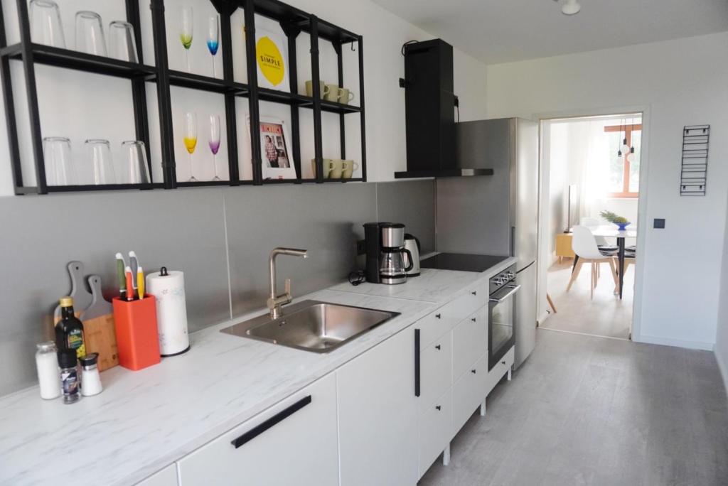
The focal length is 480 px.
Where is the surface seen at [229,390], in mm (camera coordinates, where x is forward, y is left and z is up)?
(1349, 381, -417)

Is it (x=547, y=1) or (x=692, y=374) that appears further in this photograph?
(x=692, y=374)

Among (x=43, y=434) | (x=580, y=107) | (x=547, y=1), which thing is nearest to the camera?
(x=43, y=434)

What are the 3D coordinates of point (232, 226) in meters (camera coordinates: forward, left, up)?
(2.01, 0.55, 0.07)

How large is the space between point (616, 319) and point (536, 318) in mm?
1252

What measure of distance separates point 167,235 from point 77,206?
33 cm

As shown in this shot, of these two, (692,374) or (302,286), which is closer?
(302,286)

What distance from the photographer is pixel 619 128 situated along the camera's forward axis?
8641 millimetres

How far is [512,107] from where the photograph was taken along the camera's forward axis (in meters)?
4.59

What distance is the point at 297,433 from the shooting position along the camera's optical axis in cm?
143

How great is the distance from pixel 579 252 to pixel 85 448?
607 cm

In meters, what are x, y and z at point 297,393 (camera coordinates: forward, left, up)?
(1.41, 0.20, -0.44)

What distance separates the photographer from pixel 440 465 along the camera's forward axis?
249 centimetres

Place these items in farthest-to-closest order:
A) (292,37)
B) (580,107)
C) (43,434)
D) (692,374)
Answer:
(580,107), (692,374), (292,37), (43,434)

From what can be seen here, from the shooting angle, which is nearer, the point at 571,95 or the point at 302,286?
the point at 302,286

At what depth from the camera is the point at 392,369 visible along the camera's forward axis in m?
1.90

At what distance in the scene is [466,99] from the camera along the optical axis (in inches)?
166

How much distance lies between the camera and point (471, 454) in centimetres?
259

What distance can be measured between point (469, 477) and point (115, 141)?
2.18 meters

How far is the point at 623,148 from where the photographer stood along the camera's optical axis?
8570 millimetres

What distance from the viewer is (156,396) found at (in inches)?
51.9

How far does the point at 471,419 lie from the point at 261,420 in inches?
79.1

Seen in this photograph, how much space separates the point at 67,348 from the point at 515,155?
292 cm
